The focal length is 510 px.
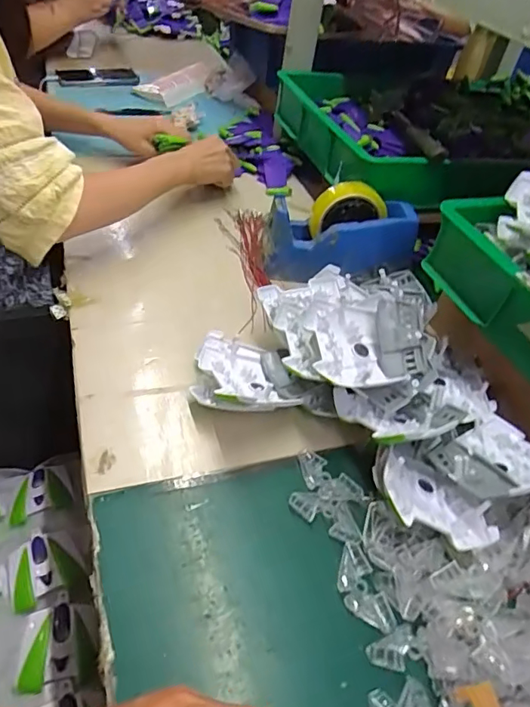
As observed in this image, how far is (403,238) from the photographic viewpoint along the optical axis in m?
0.678

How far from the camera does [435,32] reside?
105.9 centimetres

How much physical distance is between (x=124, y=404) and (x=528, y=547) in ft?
1.253

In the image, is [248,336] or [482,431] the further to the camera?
[248,336]

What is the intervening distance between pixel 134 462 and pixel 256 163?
627mm

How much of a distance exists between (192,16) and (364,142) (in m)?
0.972

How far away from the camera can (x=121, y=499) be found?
433mm

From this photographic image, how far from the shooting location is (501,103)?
0.874 m

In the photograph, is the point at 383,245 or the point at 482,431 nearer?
the point at 482,431

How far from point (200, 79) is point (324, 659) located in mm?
1168

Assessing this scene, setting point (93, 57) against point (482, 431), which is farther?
point (93, 57)

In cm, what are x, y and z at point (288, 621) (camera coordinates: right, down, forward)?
(1.7, 20.0, 38.1)

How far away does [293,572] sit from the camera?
0.406 meters

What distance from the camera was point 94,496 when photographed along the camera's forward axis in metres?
0.430

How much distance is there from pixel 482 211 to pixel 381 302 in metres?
0.154

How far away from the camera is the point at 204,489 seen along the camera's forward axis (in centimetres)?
45.1

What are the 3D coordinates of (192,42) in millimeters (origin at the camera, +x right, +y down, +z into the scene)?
(-204, -871, 1428)

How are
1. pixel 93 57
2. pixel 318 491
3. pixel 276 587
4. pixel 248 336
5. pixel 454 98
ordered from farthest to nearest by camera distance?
pixel 93 57 > pixel 454 98 > pixel 248 336 > pixel 318 491 > pixel 276 587

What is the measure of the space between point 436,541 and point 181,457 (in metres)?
0.231

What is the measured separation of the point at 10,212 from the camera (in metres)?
0.540

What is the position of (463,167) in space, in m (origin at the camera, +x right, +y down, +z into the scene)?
(0.273, -0.256, 0.700)

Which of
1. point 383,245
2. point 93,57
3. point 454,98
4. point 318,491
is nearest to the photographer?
point 318,491

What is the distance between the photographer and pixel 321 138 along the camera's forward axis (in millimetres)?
852
